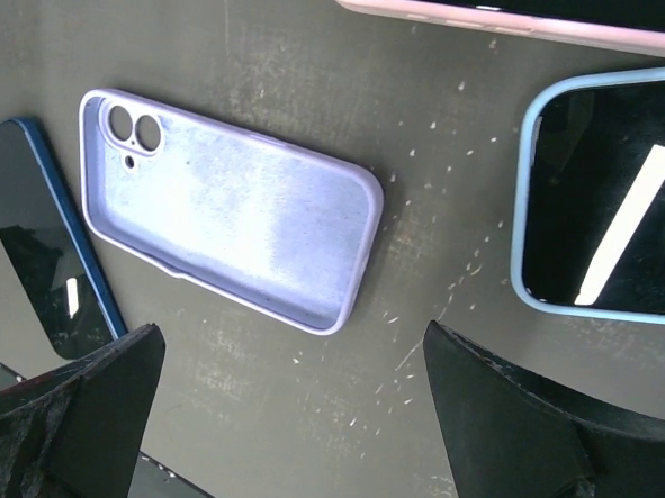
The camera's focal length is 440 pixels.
From the fingertips, how far forward (along the gripper axis) is the pink-cased phone at (481, 17)? Tell me briefly. Answer: Something like 53 millimetres.
how much left or right till im lined up with the pink-cased phone at (481, 17)
Tell me briefly. Answer: About 53 millimetres right, I think.
On which side, left or right, of the fingers is the lavender phone case at (255, 218)? Tell me briefly. Answer: Hmm, left.
Give the along-axis distance from the fingertip plane to the lavender phone case at (255, 218). Tell me briefly. Answer: Around 65 millimetres forward.
